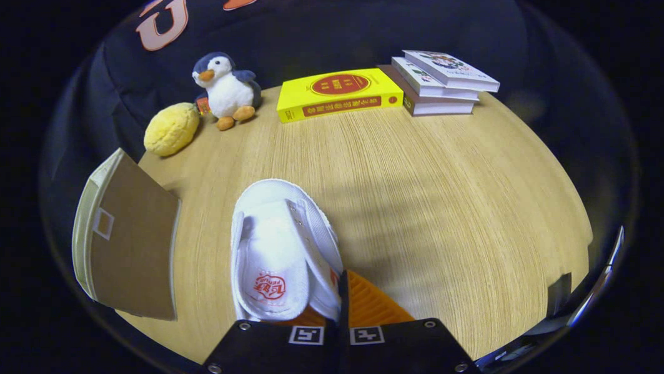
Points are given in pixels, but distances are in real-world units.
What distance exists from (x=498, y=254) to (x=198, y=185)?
1.631 ft

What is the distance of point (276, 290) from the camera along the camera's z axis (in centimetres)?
10.6

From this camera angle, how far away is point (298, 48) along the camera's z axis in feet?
1.581

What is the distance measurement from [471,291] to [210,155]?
1.707 feet

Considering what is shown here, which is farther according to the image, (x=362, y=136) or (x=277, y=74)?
(x=277, y=74)

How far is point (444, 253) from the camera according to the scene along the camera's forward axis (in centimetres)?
20.2

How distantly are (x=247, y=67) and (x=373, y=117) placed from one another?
50.1 centimetres

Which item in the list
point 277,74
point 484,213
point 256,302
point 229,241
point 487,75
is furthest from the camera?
point 277,74

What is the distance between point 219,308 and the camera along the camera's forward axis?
19.3 cm

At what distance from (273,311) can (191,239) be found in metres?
0.259

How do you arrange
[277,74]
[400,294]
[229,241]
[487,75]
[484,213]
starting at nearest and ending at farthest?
[400,294] < [484,213] < [229,241] < [487,75] < [277,74]

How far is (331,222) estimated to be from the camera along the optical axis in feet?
0.824

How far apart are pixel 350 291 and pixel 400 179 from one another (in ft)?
0.657

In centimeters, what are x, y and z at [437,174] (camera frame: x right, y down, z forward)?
(15.2, -2.1, 26.8)

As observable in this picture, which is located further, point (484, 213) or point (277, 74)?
point (277, 74)

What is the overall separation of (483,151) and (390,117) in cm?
19.0

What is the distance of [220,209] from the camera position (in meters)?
0.291

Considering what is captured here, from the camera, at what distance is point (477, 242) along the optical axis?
0.199m

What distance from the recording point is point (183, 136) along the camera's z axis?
1.291 ft

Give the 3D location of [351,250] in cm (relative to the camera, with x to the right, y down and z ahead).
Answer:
(2.3, 8.4, 22.5)

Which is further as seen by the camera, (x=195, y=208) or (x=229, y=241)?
(x=195, y=208)

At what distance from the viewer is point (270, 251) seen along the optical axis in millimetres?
128

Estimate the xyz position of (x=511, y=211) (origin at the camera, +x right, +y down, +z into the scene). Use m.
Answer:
(0.259, 0.040, 0.209)
